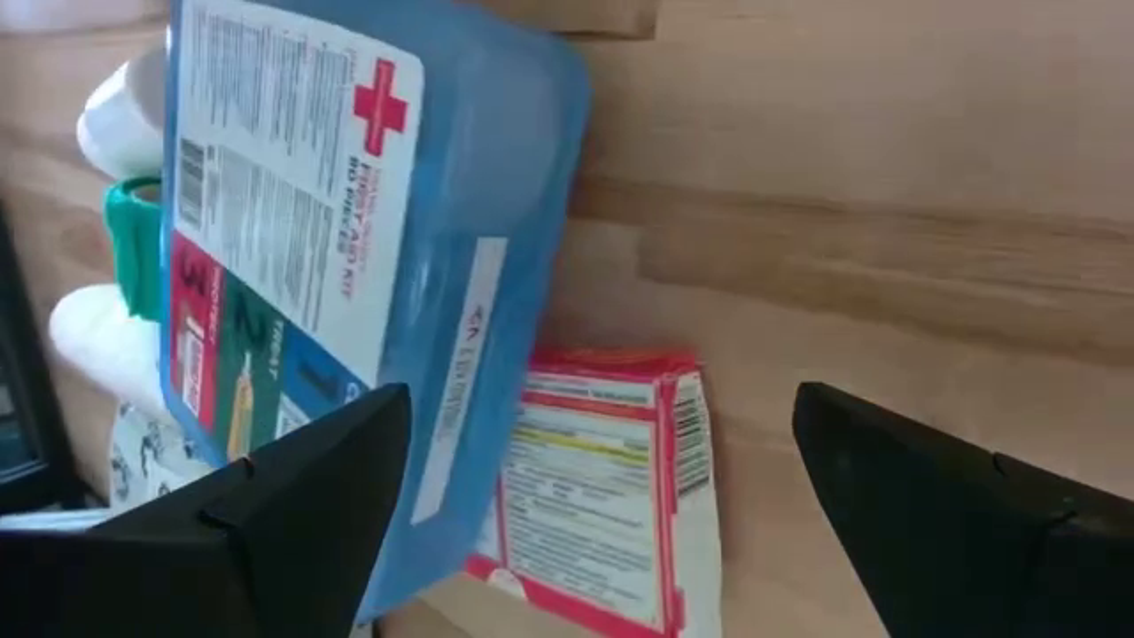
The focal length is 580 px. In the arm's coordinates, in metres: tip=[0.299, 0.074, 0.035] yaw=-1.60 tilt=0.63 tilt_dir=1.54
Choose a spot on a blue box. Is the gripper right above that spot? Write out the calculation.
Blue box: pixel (357, 233)
Where the gripper would land: (712, 345)
Gap right in the image ≈ -0.061 m
Gap up in the image ≈ 0.029 m
Image right, in the arm's axes = (cos(yaw), sin(yaw)) = (cos(-1.60), sin(-1.60)) = (-0.029, -1.000)
Image up, in the arm's axes = (-sin(yaw), cos(yaw)) = (1.000, -0.029)
Move = gap right × image right + gap up × image up = -0.061 × (-0.029, -1.000) + 0.029 × (1.000, -0.029) = (0.031, 0.060) m
New position = tip + move = (0.299, 0.074) + (0.031, 0.060) = (0.330, 0.134) m
Length of the move = √(0.031² + 0.060²) = 0.068 m
Lined up (within 0.02 m)? 0.068 ≥ 0.02, so no
